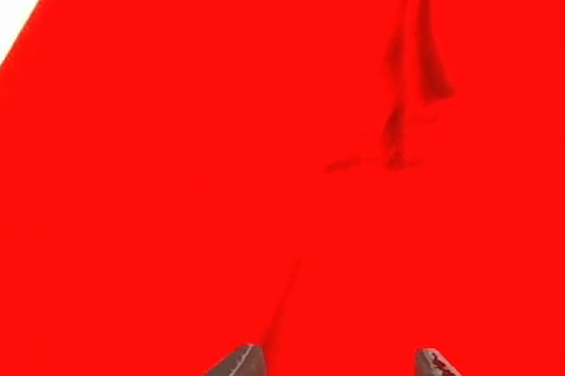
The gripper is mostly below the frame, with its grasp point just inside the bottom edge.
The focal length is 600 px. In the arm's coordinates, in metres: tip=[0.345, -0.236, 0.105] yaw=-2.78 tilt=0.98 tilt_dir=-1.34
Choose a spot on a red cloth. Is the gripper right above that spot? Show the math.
Red cloth: at (171, 194)
Going straight down, the gripper lands at: (302, 351)
Error right in the picture ≈ -0.053 m
Error up in the picture ≈ 0.061 m
Picture right, in the arm's axes = (cos(yaw), sin(yaw)) = (cos(-2.78), sin(-2.78)) = (-0.935, -0.354)
Picture up, in the arm's axes = (-sin(yaw), cos(yaw)) = (0.354, -0.935)
Move = error right × picture right + error up × picture up = -0.053 × (-0.935, -0.354) + 0.061 × (0.354, -0.935) = (0.071, -0.038) m
Goal = tip + move = (0.345, -0.236) + (0.071, -0.038) = (0.416, -0.274) m
Length of the move = √(0.071² + (-0.038)²) = 0.081 m
Lined up (within 0.02 m)? 0.081 ≥ 0.02, so no
